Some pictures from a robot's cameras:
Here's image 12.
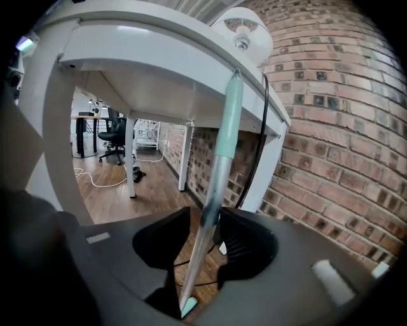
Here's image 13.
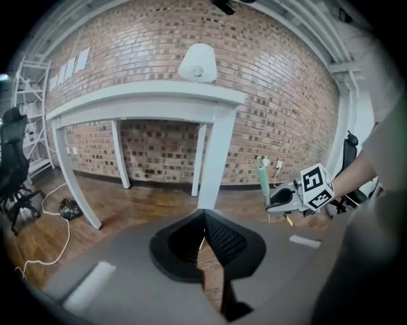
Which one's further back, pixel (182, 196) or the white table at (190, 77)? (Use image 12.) pixel (182, 196)
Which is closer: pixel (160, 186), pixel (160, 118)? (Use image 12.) pixel (160, 118)
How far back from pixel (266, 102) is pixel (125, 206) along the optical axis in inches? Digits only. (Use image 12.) 19.7
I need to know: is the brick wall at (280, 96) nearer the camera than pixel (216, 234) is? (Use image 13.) No
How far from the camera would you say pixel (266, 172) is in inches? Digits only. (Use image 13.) 41.9
